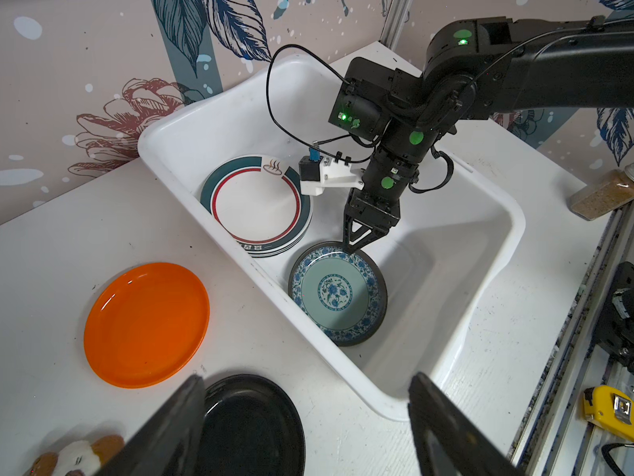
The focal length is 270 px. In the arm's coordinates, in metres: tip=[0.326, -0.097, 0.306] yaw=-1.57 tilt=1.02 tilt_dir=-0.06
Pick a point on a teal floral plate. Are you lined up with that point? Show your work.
Teal floral plate: at (338, 292)
Where the gripper would land if lowered straight down: (282, 403)
Gap right in the image ≈ 0.082 m
Gap up in the image ≈ 0.138 m
Image right, in the arm's axes = (cos(yaw), sin(yaw)) = (cos(-1.57), sin(-1.57)) = (0.001, -1.000)
Image up, in the arm's axes = (-sin(yaw), cos(yaw)) = (1.000, 0.001)
Move = gap right × image right + gap up × image up = 0.082 × (0.001, -1.000) + 0.138 × (1.000, 0.001) = (0.138, -0.082) m
Target = tip + move = (0.326, -0.097) + (0.138, -0.082) = (0.464, -0.179) m
Distance to move = √(0.138² + (-0.082)²) = 0.161 m
Lined up (within 0.02 m)? 0.161 ≥ 0.02, so no
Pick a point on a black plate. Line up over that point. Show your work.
Black plate: at (253, 429)
Where the gripper would land if lowered straight down: (282, 403)
Gap right in the image ≈ -0.034 m
Gap up in the image ≈ -0.025 m
Image right, in the arm's axes = (cos(yaw), sin(yaw)) = (cos(-1.57), sin(-1.57)) = (0.001, -1.000)
Image up, in the arm's axes = (-sin(yaw), cos(yaw)) = (1.000, 0.001)
Move = gap right × image right + gap up × image up = -0.034 × (0.001, -1.000) + (-0.025) × (1.000, 0.001) = (-0.025, 0.034) m
Target = tip + move = (0.326, -0.097) + (-0.025, 0.034) = (0.301, -0.063) m
Distance to move = √((-0.025)² + 0.034²) = 0.042 m
Already lined up (within 0.02 m)? 0.042 ≥ 0.02, so no
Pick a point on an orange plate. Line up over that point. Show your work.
Orange plate: at (147, 326)
Where the gripper would land if lowered straight down: (282, 403)
Gap right in the image ≈ -0.184 m
Gap up in the image ≈ 0.085 m
Image right, in the arm's axes = (cos(yaw), sin(yaw)) = (cos(-1.57), sin(-1.57)) = (0.001, -1.000)
Image up, in the arm's axes = (-sin(yaw), cos(yaw)) = (1.000, 0.001)
Move = gap right × image right + gap up × image up = -0.184 × (0.001, -1.000) + 0.085 × (1.000, 0.001) = (0.085, 0.184) m
Target = tip + move = (0.326, -0.097) + (0.085, 0.184) = (0.411, 0.087) m
Distance to move = √(0.085² + 0.184²) = 0.203 m
Already lined up (within 0.02 m)? 0.203 ≥ 0.02, so no
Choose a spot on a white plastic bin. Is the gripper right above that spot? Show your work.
White plastic bin: at (441, 264)
Where the gripper would land if lowered straight down: (282, 403)
Gap right in the image ≈ 0.262 m
Gap up in the image ≈ 0.186 m
Image right, in the arm's axes = (cos(yaw), sin(yaw)) = (cos(-1.57), sin(-1.57)) = (0.001, -1.000)
Image up, in the arm's axes = (-sin(yaw), cos(yaw)) = (1.000, 0.001)
Move = gap right × image right + gap up × image up = 0.262 × (0.001, -1.000) + 0.186 × (1.000, 0.001) = (0.186, -0.262) m
Target = tip + move = (0.326, -0.097) + (0.186, -0.262) = (0.512, -0.359) m
Distance to move = √(0.186² + (-0.262)²) = 0.321 m
Lined up (within 0.02 m)? 0.321 ≥ 0.02, so no
